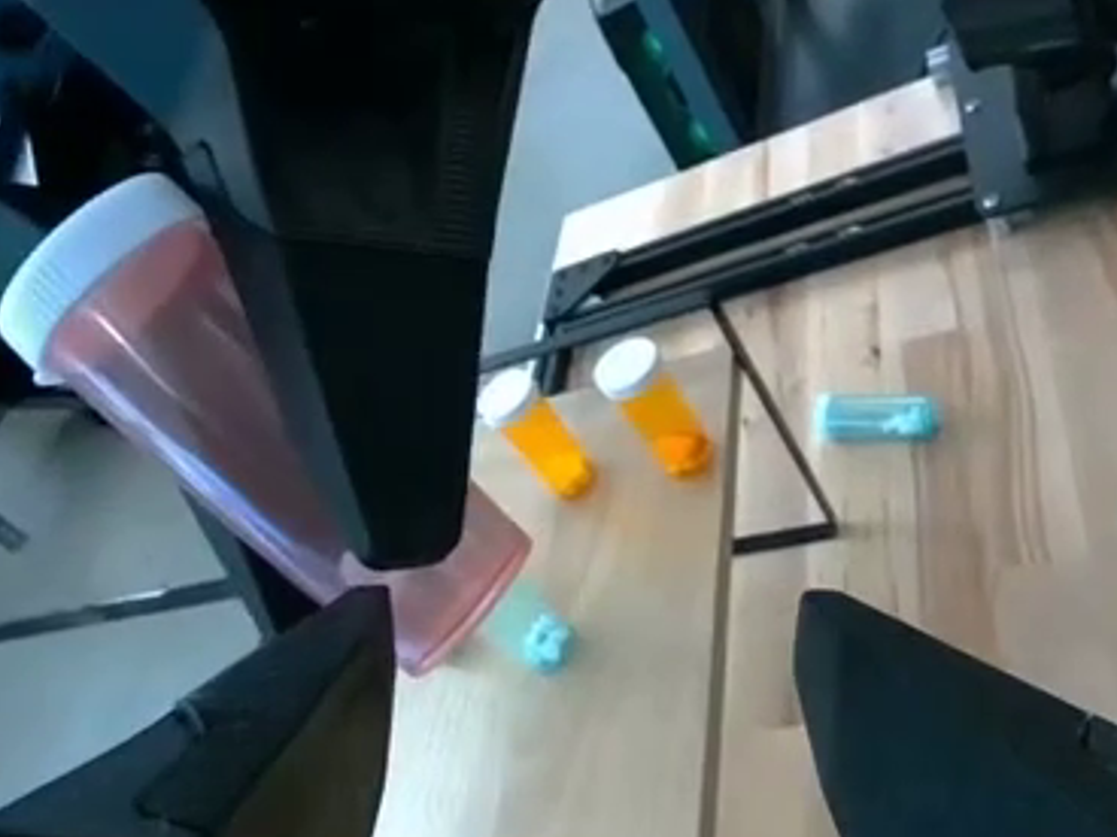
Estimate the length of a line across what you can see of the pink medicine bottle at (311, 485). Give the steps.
Physical span ≈ 6.7 cm
Endpoints: (54, 230), (463, 636)
Apparent span = sqrt((463 - 54)^2 + (636 - 230)^2) = 576 px
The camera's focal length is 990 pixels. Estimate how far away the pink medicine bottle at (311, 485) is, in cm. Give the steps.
Distance = focal length * physical span / apparent span = 990 * 6.7 / 576 = 11.5 cm
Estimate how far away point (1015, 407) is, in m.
0.518
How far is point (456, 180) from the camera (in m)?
0.110
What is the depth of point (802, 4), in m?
2.496
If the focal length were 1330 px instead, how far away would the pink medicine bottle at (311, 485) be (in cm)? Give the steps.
Distance = focal length * physical span / apparent span = 1330 * 6.7 / 576 = 15.5 cm
